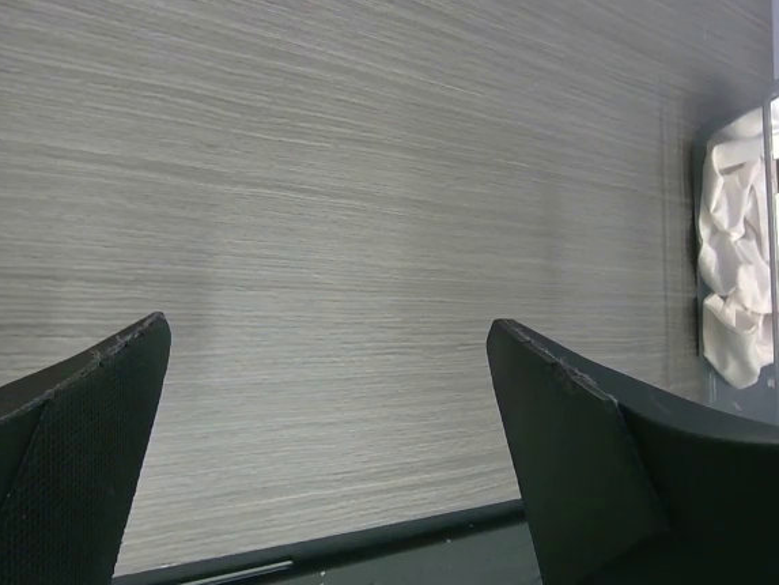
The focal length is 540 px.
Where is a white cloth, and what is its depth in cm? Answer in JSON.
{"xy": [732, 223], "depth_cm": 57.2}
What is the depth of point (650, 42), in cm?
57.3
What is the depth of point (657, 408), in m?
0.082
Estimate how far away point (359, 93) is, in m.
0.381
